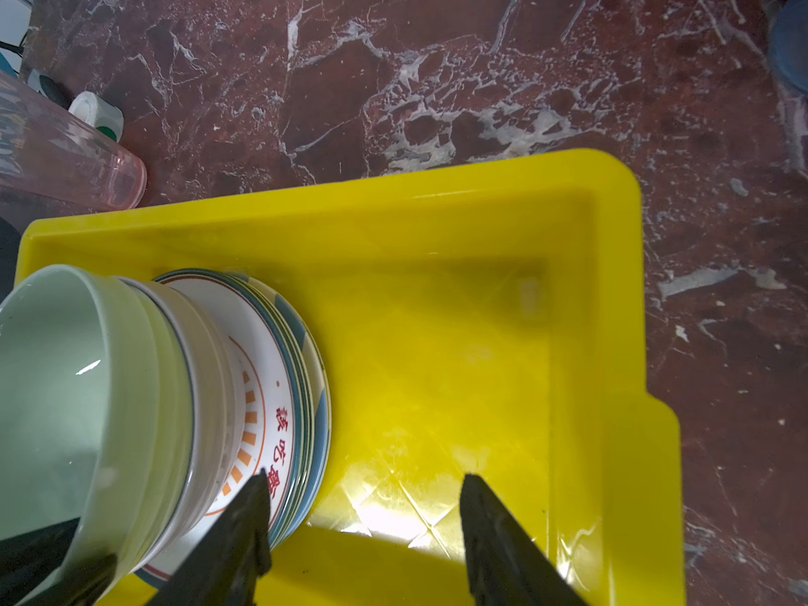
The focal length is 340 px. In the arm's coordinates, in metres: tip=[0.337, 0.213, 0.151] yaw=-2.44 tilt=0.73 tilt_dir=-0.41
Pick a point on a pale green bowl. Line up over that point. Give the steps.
Pale green bowl: pixel (33, 393)
Where the gripper would land: (436, 417)
Gap right in the image ≈ -0.216 m
Gap up in the image ≈ 0.017 m
Image right, in the arm's axes = (cos(yaw), sin(yaw)) = (cos(-2.44), sin(-2.44)) = (-0.764, -0.645)
Image up, in the arm's axes = (-sin(yaw), cos(yaw)) = (0.645, -0.764)
Move = gap right × image right + gap up × image up = -0.216 × (-0.764, -0.645) + 0.017 × (0.645, -0.764) = (0.176, 0.126) m
New position = tip + move = (0.337, 0.213) + (0.176, 0.126) = (0.513, 0.339) m
Length of the move = √(0.176² + 0.126²) = 0.216 m
Already lined up (within 0.02 m)? 0.216 ≥ 0.02, so no
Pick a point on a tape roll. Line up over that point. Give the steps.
Tape roll: pixel (93, 112)
Where the gripper would land: (436, 417)
Gap right in the image ≈ -0.337 m
Gap up in the image ≈ 0.273 m
Image right, in the arm's axes = (cos(yaw), sin(yaw)) = (cos(-2.44), sin(-2.44)) = (-0.764, -0.645)
Image up, in the arm's axes = (-sin(yaw), cos(yaw)) = (0.645, -0.764)
Move = gap right × image right + gap up × image up = -0.337 × (-0.764, -0.645) + 0.273 × (0.645, -0.764) = (0.434, 0.009) m
New position = tip + move = (0.337, 0.213) + (0.434, 0.009) = (0.771, 0.222) m
Length of the move = √(0.434² + 0.009²) = 0.434 m
Already lined up (within 0.02 m)? 0.434 ≥ 0.02, so no
